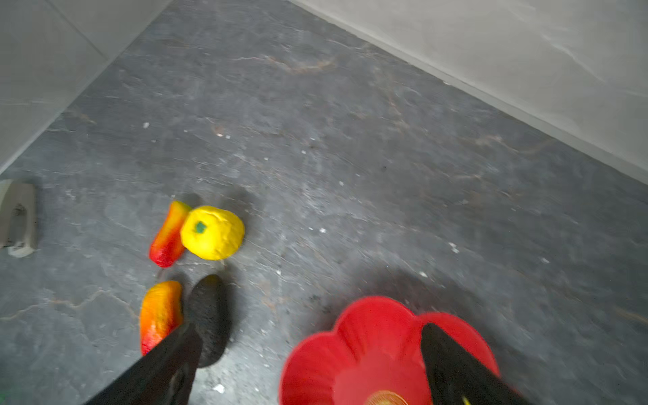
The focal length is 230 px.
> Which way, right or left, should you tell someone standing behind the camera and facing the same way to turn so the dark blackish fruit at (206, 311) is straight ahead?
Left.
> Would turning the camera left swing it away from or toward the round yellow fruit at (212, 231)?
Toward.
